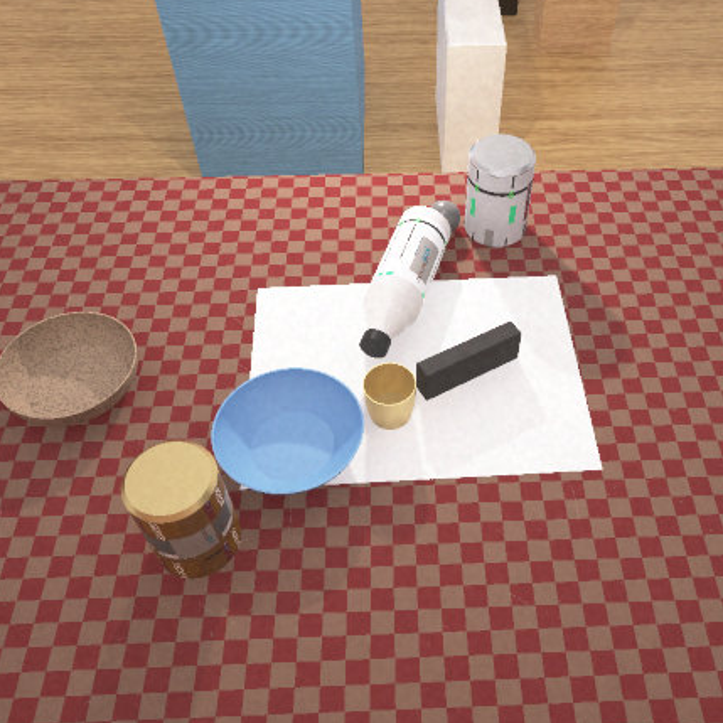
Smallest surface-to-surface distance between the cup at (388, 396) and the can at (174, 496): 15.4 cm
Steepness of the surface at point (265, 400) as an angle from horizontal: 43 deg
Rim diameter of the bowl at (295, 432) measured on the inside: 13.6 cm
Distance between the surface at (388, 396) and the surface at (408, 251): 16.2 cm
